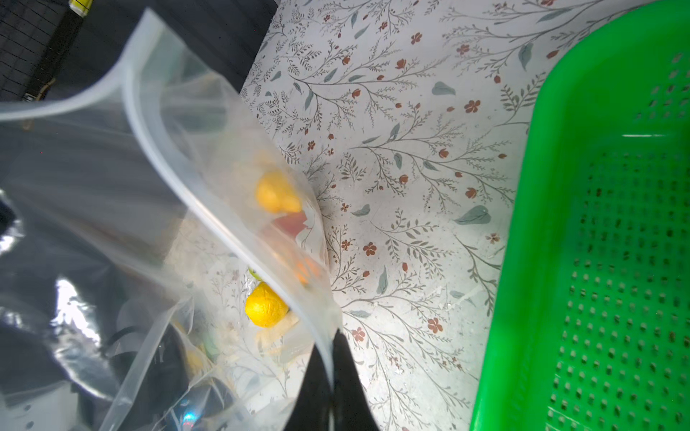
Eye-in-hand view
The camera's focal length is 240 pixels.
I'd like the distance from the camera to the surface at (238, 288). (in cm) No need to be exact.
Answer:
41 cm
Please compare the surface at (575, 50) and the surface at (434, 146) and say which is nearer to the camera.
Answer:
The surface at (575, 50)
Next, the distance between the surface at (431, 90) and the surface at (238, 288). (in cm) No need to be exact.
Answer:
41 cm
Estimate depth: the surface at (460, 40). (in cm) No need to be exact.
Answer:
31 cm
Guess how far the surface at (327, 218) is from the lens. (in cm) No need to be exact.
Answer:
35 cm
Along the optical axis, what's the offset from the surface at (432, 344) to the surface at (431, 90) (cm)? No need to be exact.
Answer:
7 cm
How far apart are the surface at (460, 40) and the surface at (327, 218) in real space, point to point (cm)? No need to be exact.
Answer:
28 cm
